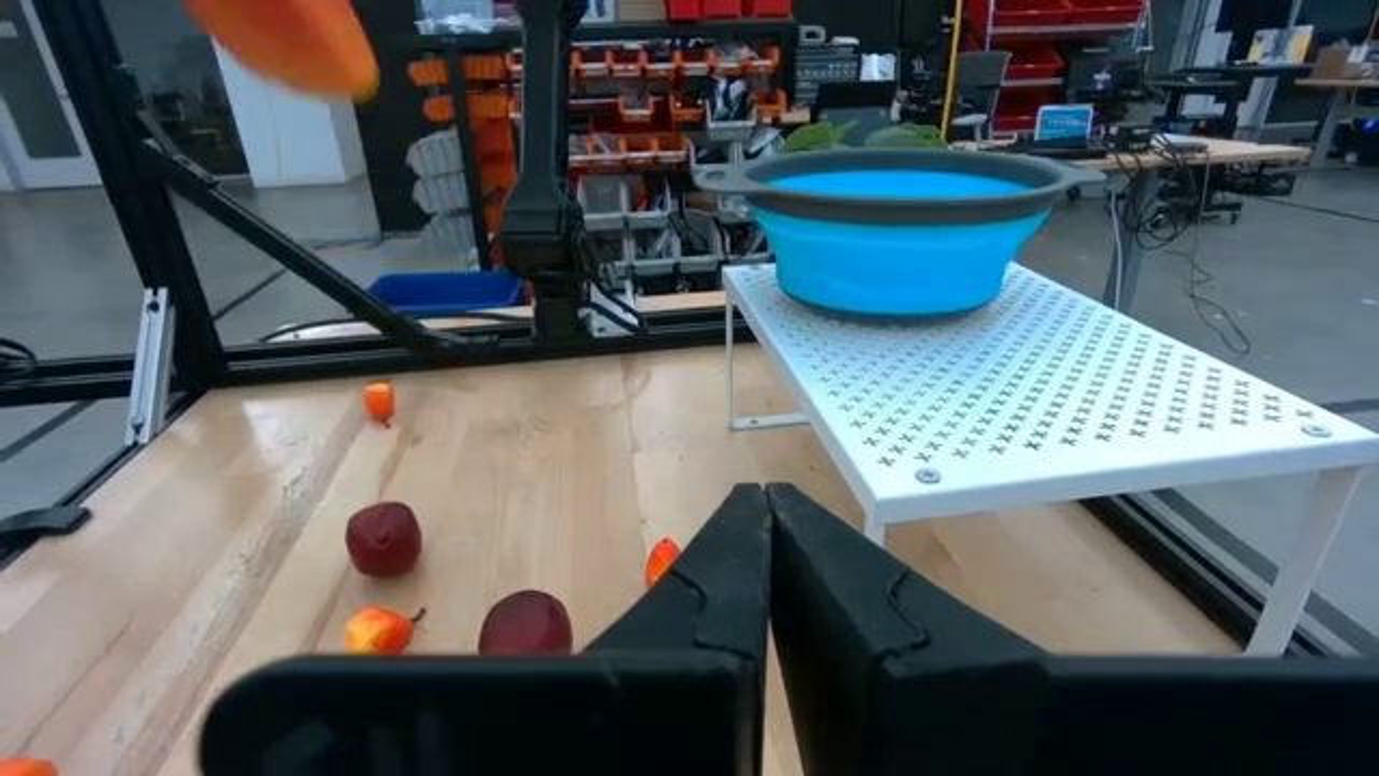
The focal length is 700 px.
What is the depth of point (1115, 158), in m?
2.419
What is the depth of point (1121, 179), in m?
2.854
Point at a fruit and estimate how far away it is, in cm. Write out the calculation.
Position in the image: (384, 529)
Endpoints: (375, 505), (392, 574)
Apparent size = √((392 - 375)² + (574 - 505)²) = 71 px
Physical size ≈ 4.4 cm
Depth = focal length · physical size / apparent size = 700 · 4.4 / 71 = 43.4 cm
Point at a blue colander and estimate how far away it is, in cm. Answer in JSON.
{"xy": [897, 225], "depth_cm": 36.2}
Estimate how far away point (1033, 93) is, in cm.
416.3
